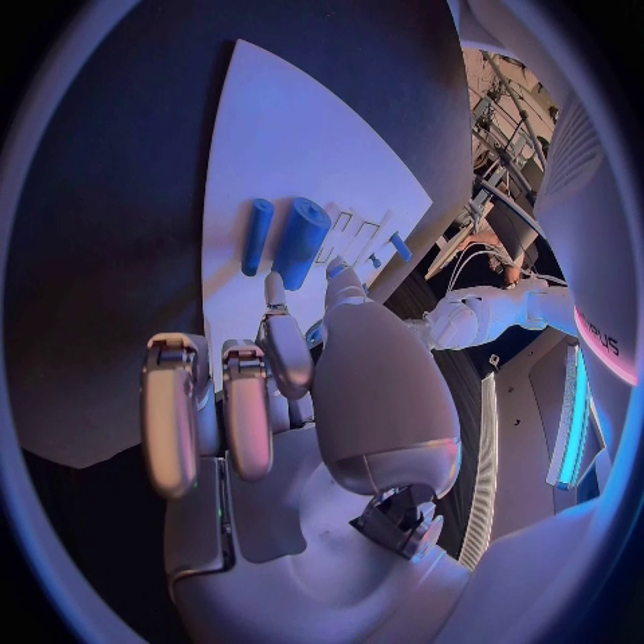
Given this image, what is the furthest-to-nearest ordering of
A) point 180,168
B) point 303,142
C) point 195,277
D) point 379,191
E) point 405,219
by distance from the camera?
point 405,219 → point 379,191 → point 195,277 → point 303,142 → point 180,168

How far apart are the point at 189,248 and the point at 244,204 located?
0.046 metres

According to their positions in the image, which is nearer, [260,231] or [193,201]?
[193,201]

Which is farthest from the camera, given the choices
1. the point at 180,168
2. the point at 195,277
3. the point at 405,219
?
the point at 405,219

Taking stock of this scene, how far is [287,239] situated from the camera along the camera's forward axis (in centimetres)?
13.2

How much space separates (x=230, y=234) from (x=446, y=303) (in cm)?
41.5

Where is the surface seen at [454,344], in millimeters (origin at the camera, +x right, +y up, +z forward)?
(291, -39, 323)

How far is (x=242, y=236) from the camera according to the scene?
124 millimetres

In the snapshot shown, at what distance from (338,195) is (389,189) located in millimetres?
86

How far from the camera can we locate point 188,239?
0.327 feet

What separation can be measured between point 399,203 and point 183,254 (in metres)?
0.262

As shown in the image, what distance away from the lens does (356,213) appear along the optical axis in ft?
0.543

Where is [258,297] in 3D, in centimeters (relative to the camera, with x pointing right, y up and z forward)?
(-6.4, 2.1, 19.1)

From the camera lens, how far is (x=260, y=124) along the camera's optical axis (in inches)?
2.95

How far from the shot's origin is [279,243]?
0.153m

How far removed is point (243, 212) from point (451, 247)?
173.2 centimetres

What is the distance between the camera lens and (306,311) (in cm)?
31.1

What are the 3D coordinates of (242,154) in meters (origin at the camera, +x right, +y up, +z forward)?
(-0.043, 0.076, 0.082)

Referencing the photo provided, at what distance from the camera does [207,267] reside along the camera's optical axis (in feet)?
0.398

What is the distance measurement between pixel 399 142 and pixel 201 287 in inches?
8.59

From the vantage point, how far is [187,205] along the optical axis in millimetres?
84

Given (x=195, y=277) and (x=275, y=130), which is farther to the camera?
(x=195, y=277)
